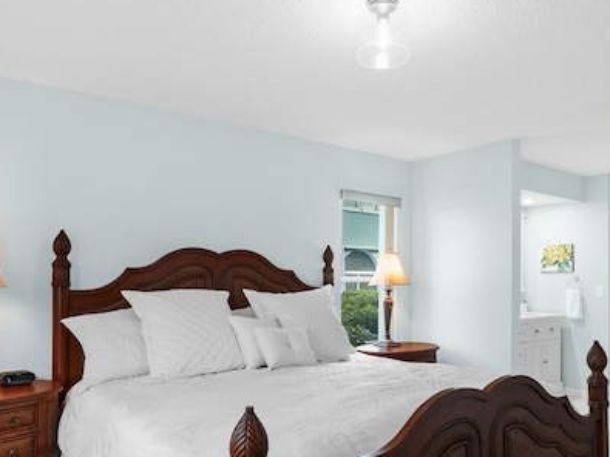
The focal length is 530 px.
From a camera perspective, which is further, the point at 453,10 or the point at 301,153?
the point at 301,153

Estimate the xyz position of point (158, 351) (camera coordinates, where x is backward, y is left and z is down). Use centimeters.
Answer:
(-297, 81, 69)

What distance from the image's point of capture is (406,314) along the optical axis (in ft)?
16.7

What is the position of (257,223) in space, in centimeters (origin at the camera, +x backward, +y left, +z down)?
(-425, 36, -3)

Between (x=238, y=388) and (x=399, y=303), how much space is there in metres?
2.83

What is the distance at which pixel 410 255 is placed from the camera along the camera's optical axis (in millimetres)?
5222

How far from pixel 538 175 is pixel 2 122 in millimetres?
4642

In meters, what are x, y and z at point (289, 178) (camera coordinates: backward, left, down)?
(-4.46, 0.11, -0.40)

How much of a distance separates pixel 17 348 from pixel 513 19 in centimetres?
322

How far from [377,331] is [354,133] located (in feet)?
6.43

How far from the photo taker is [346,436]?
1.78 meters

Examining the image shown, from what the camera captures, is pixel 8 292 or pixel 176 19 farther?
pixel 8 292

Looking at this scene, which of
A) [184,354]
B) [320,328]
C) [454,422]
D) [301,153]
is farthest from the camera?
[301,153]

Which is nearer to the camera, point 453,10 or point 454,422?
point 454,422

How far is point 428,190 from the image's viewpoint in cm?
511

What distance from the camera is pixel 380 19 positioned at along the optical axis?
2.32 m

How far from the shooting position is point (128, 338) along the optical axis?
3.08m

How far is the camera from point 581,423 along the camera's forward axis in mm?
2418

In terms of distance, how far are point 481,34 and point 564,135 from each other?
6.92ft

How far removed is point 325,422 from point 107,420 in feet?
3.56

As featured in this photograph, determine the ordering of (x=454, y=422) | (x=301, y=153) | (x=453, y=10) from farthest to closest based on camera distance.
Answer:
(x=301, y=153)
(x=453, y=10)
(x=454, y=422)

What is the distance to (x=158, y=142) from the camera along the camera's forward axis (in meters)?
3.87

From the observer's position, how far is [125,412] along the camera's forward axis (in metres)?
2.31
